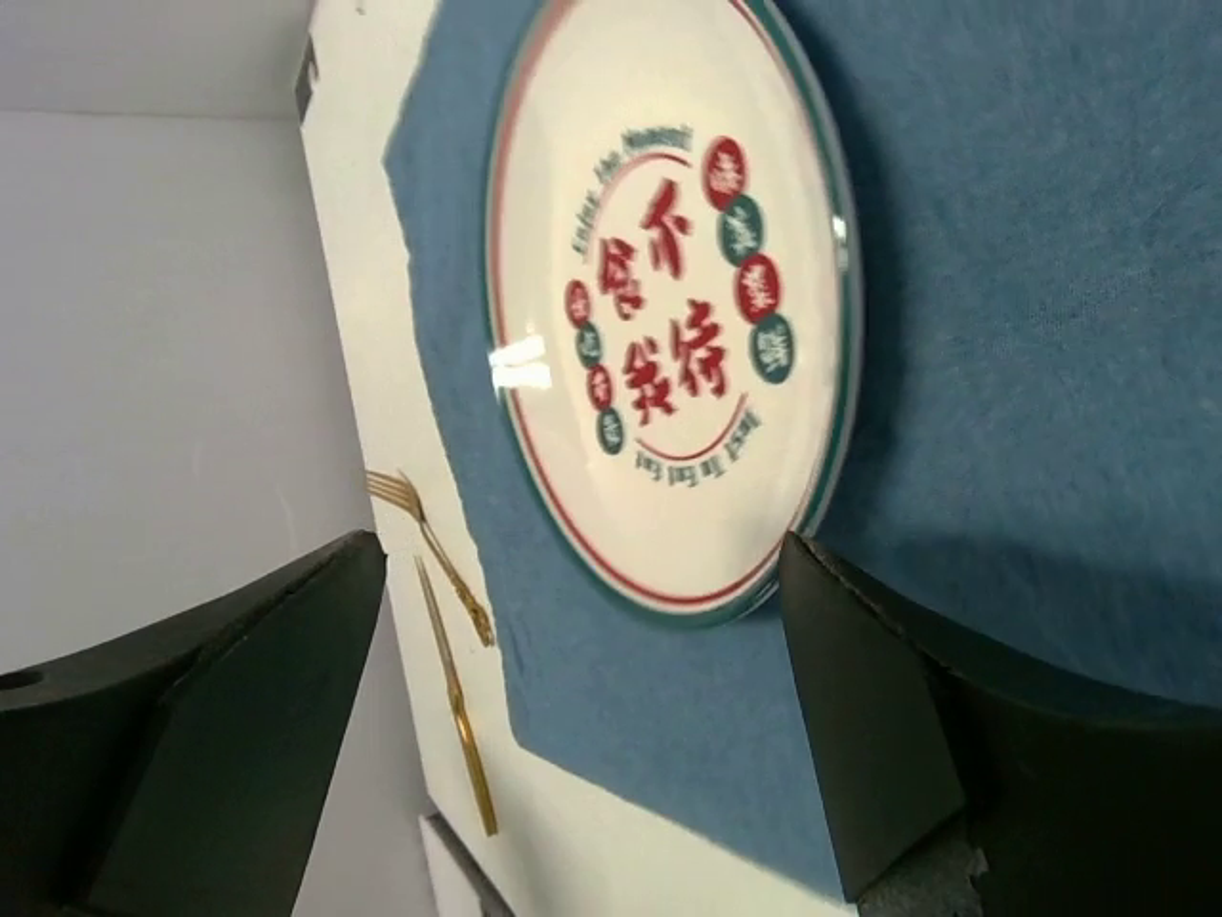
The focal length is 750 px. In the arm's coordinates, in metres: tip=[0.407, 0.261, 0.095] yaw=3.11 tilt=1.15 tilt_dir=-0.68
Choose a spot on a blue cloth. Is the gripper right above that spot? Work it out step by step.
Blue cloth: at (1033, 478)
Where the gripper would land: (808, 503)
Error right in the picture ≈ 0.045 m
Error up in the picture ≈ 0.016 m
Picture right, in the arm's axes = (cos(yaw), sin(yaw)) = (cos(3.11), sin(3.11)) = (-1.000, 0.032)
Picture up, in the arm's axes = (-sin(yaw), cos(yaw)) = (-0.032, -1.000)
Move = error right × picture right + error up × picture up = 0.045 × (-1.000, 0.032) + 0.016 × (-0.032, -1.000) = (-0.046, -0.015) m
Goal = tip + move = (0.407, 0.261) + (-0.046, -0.015) = (0.361, 0.246) m
Distance to move = √((-0.046)² + (-0.015)²) = 0.048 m
Lined up (within 0.02 m)? 0.048 ≥ 0.02, so no
